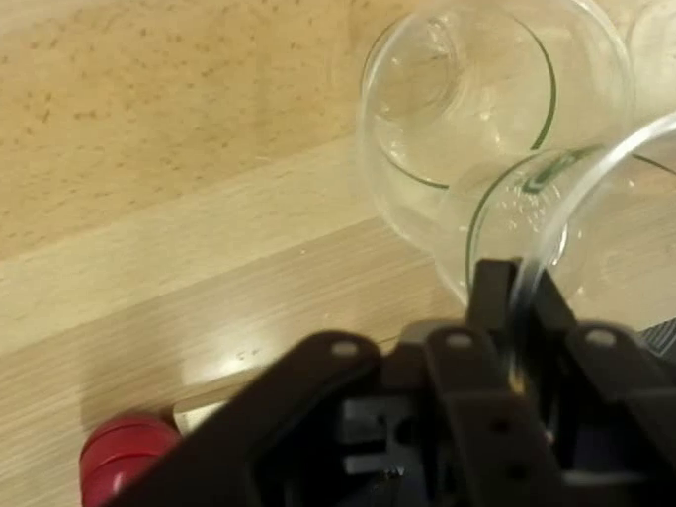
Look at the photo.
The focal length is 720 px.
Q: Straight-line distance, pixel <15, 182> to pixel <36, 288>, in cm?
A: Best guess: 4.9 cm.
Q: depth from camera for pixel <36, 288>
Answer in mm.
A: Depth: 338 mm.
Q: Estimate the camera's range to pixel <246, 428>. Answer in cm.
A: I'd estimate 10.1 cm.
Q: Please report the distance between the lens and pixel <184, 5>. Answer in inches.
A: I'd estimate 12.1 in.
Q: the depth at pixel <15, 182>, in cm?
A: Pixel <15, 182> sits about 32.2 cm away.
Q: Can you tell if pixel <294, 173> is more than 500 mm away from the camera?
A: no
